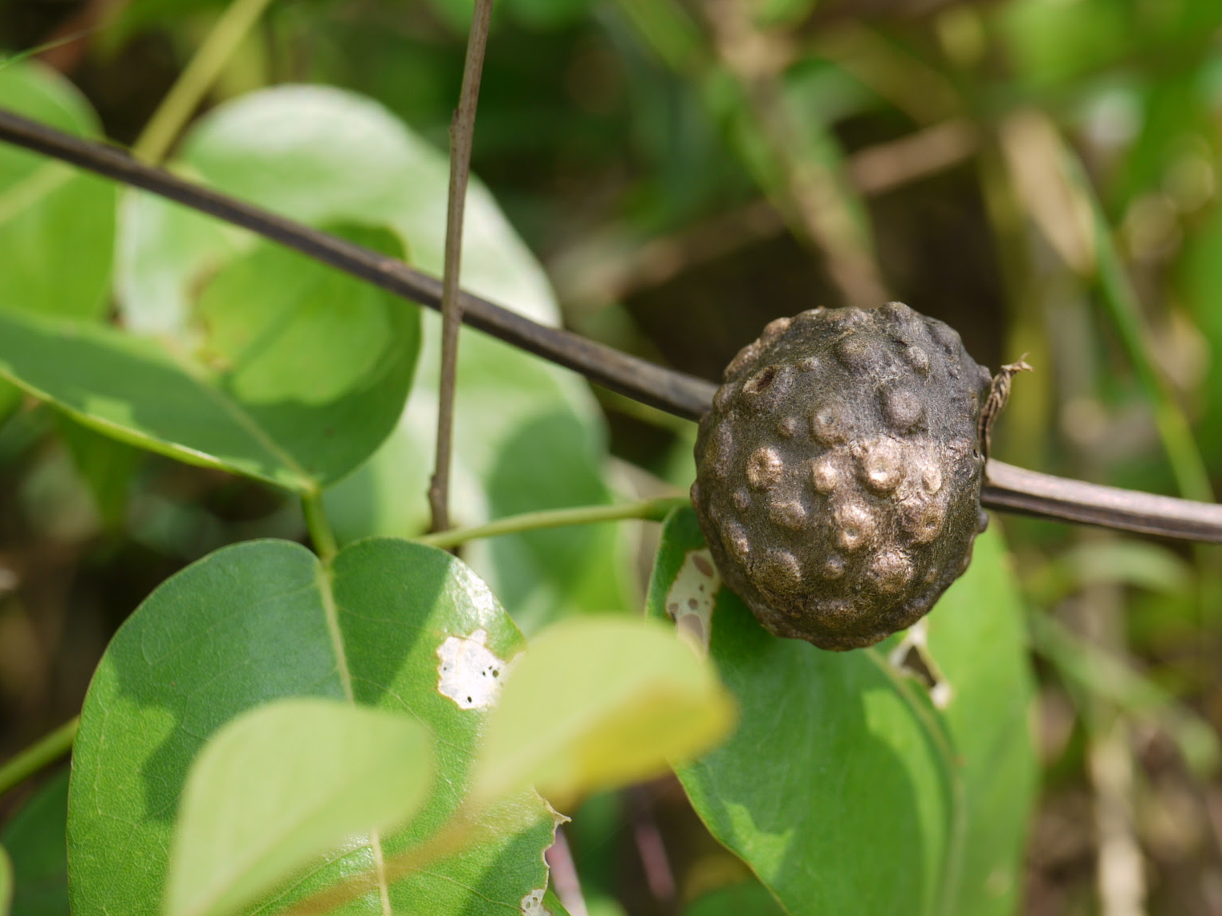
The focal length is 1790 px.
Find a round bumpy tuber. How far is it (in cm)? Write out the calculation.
Pixel: (842, 472)
Endpoints: (809, 642), (882, 307)
Size in the image = √((882 − 809)² + (642 − 307)²) = 343 px
Real size ≈ 2.4 cm
Depth = focal length × real size / size in the image = 1790 × 2.4 / 343 = 12.5 cm
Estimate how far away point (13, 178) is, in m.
0.187
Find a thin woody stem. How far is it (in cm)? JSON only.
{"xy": [455, 235], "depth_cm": 12.9}
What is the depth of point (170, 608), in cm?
13.0
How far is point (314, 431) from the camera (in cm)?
15.3
